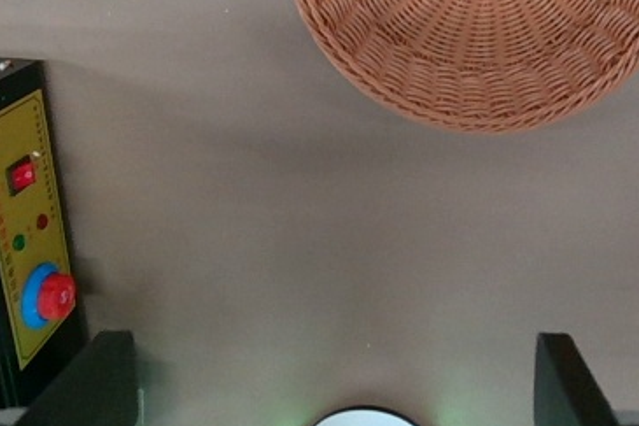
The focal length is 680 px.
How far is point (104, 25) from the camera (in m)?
0.589
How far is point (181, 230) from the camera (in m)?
0.660
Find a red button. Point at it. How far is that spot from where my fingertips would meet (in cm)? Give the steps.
Where the fingertips would meet: at (341, 342), depth ≈ 16.3 cm
Red button: at (58, 290), depth ≈ 63.5 cm
Ahead = object depth - fingertip depth = 63.5 - 16.3 = 47.2 cm
Right of the fingertips ≈ -30.1 cm
Down from the fingertips ≈ 10.3 cm
Total distance = √(ahead² + right² + down²) = √(47.2² + (-30.1)² + 10.3²) = 56.9 cm
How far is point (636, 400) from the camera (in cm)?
68.6
